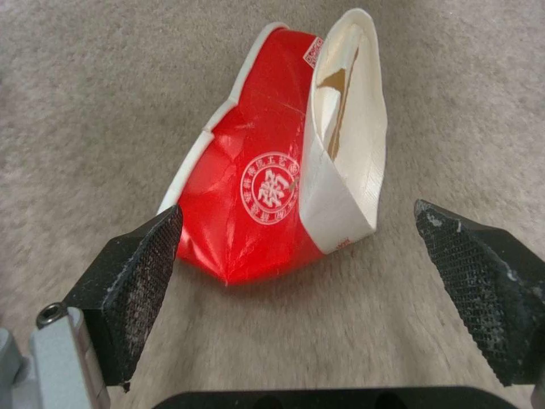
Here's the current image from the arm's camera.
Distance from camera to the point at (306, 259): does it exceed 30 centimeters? No.
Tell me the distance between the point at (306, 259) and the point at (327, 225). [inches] Approx. 0.8 inches.
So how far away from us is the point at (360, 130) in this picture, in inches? Approx. 6.1 inches.
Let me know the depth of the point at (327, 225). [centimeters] Approx. 12.3 centimeters.
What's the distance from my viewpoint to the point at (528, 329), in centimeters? Approx. 7.2 centimeters.
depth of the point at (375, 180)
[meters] Approx. 0.164 meters.
